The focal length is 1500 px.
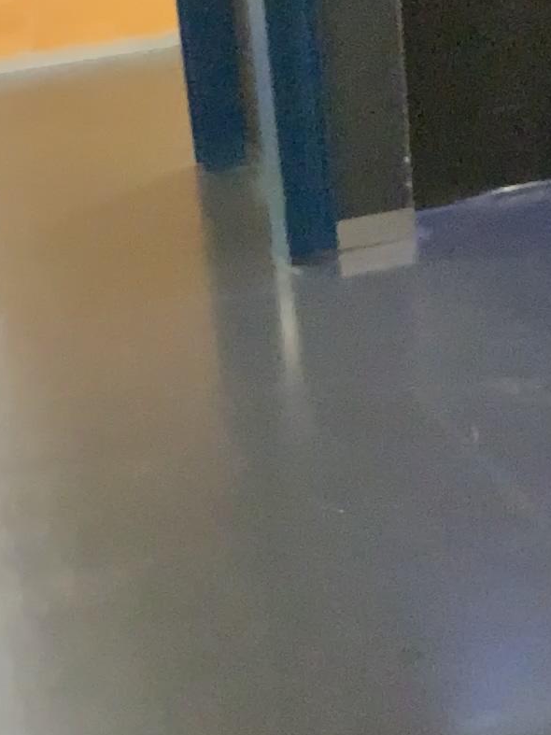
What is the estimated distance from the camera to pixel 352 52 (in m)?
4.15

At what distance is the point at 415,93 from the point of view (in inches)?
174

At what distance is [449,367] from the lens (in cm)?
349

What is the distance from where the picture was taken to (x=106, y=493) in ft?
10.1

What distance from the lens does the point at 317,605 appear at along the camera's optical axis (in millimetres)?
2630

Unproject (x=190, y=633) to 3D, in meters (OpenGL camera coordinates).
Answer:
(-0.15, -0.46, -2.59)

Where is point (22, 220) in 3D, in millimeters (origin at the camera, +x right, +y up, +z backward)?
(-825, 480, -4865)

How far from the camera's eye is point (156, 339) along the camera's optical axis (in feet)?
12.6

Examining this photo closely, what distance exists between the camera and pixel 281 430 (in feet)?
10.8

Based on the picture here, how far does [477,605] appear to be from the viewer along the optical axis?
257 centimetres

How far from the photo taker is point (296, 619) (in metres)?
2.60
